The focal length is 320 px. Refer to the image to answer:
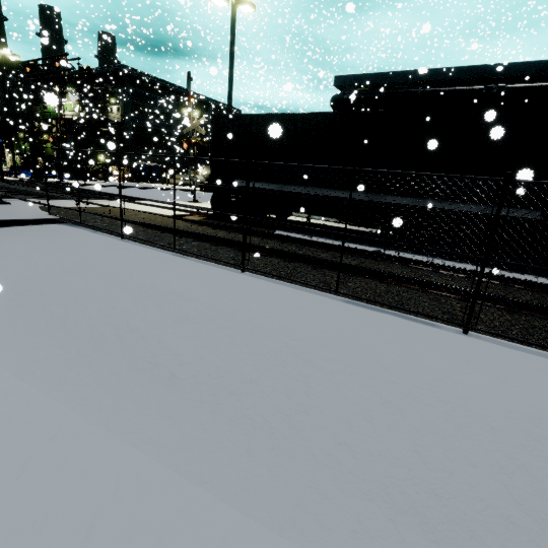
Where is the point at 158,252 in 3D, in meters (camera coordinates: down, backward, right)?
(-0.51, -7.89, -2.73)

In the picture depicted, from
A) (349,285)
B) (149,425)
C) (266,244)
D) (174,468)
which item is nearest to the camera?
(174,468)

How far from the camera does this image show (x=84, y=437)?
210cm

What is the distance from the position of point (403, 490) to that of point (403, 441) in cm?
41

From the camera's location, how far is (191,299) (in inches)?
195

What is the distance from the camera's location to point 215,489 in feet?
7.62

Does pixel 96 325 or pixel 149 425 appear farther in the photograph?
pixel 96 325

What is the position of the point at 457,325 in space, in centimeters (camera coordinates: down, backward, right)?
(79, -479, 279)

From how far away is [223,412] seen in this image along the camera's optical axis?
311 cm

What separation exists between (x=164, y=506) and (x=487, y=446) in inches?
98.3

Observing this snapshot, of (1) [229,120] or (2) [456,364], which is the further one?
(1) [229,120]

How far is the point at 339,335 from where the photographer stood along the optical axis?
418cm

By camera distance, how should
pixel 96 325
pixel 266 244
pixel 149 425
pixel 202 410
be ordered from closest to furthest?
1. pixel 149 425
2. pixel 202 410
3. pixel 96 325
4. pixel 266 244

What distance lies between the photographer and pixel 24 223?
9843 millimetres

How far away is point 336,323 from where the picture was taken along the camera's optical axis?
459cm

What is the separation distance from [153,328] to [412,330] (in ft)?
11.7

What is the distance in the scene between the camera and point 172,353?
12.8ft

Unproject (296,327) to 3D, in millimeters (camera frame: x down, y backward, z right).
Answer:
(715, -4295, 311)

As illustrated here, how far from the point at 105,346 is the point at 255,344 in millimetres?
1891

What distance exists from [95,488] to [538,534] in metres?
2.80

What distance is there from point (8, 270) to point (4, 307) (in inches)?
62.7

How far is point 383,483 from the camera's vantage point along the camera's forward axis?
2.42 meters

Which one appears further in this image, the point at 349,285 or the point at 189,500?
the point at 349,285
